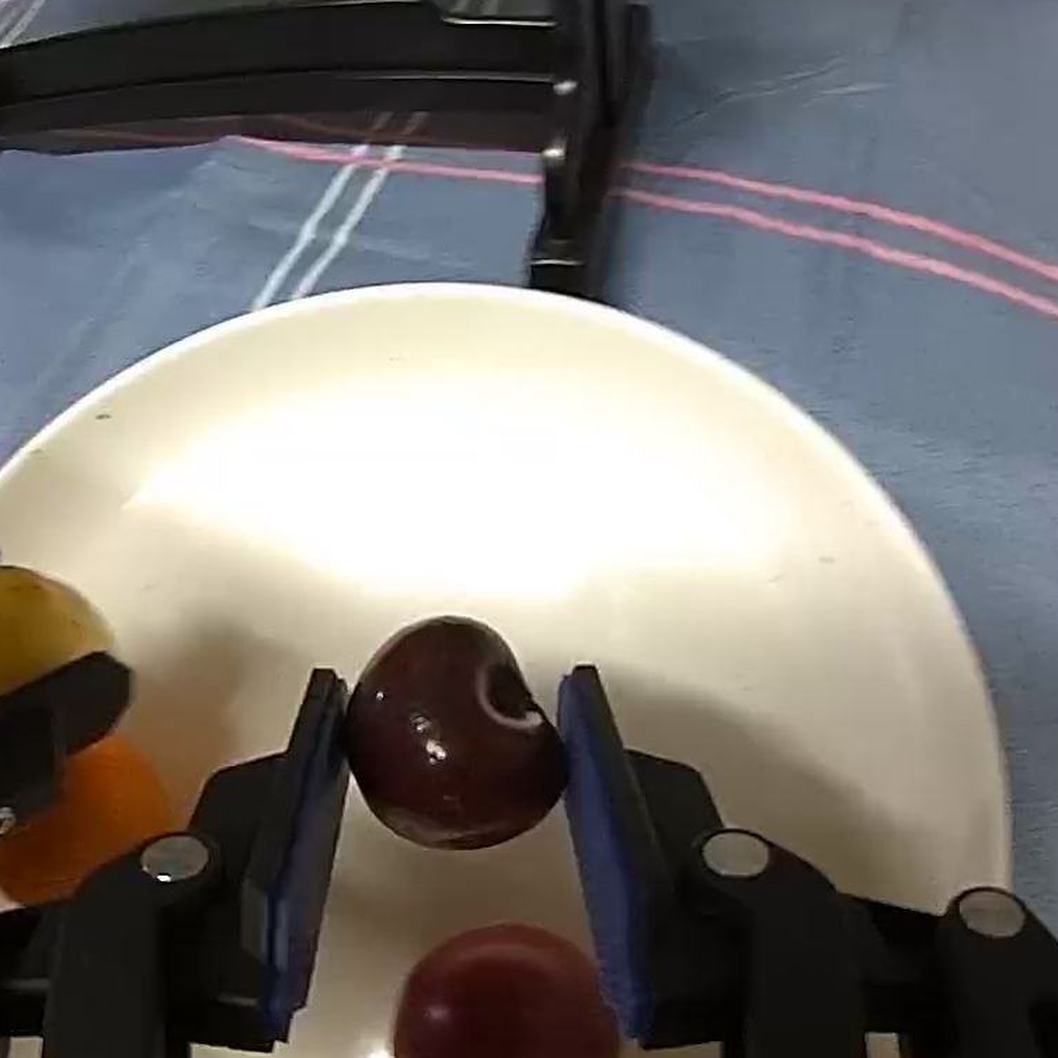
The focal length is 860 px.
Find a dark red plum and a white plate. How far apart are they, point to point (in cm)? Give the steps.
Dark red plum: at (452, 733), depth ≈ 10.3 cm
White plate: at (536, 431), depth ≈ 19.8 cm
Offset in the image plane ≈ 4.6 cm
Depth offset = 19.8 − 10.3 = 9.5 cm
Straight-line distance = √(offset in the image plane² + depth offset²) = √(4.6² + 9.5²) = 10.6 cm
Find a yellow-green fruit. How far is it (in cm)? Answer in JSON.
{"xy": [17, 634], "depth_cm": 13.6}
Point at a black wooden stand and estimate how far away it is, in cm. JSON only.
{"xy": [185, 38], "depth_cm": 26.6}
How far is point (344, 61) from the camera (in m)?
0.256
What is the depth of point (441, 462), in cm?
20.5
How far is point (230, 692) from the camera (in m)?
0.192
